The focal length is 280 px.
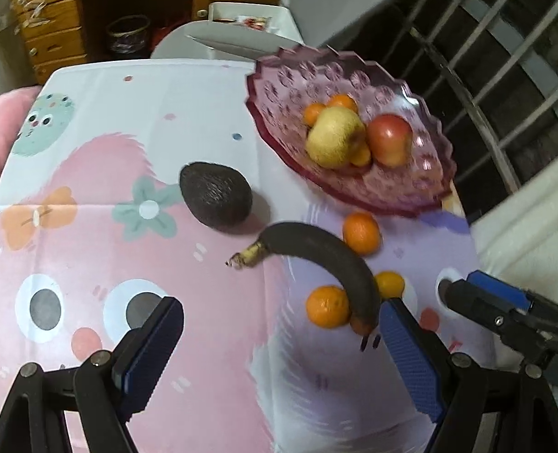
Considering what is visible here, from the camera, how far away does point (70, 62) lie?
0.859 m

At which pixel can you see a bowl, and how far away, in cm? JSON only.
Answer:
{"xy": [427, 195], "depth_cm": 28.8}

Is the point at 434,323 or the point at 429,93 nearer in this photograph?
the point at 434,323

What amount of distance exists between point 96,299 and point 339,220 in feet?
0.872

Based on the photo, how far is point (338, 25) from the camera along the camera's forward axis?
0.461 meters

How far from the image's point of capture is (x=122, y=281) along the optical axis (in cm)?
23.0

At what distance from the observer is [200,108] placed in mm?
331

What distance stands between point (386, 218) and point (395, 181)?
48mm

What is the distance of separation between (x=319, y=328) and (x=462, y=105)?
21.51 inches

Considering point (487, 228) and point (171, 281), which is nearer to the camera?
point (171, 281)

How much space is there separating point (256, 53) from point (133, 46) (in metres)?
1.109

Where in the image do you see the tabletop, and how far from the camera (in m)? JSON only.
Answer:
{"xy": [197, 397], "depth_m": 0.206}

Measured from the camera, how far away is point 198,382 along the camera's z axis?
0.696ft

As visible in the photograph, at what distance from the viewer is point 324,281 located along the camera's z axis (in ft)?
0.914

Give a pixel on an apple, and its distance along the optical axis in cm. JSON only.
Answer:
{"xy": [390, 139], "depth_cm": 30.4}

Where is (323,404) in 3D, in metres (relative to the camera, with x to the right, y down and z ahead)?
(0.042, 0.169, 0.228)

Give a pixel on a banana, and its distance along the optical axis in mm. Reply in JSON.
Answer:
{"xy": [326, 264], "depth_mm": 265}

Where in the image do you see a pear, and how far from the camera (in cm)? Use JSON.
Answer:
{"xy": [334, 137], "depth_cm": 27.5}

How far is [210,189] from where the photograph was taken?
23.4 centimetres

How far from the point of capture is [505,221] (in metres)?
0.301

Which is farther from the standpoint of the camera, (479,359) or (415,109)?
(415,109)

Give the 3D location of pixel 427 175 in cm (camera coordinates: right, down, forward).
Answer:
(18.8, -6.4, 31.9)

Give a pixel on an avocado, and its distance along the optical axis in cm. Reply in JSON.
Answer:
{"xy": [216, 195], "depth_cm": 23.3}
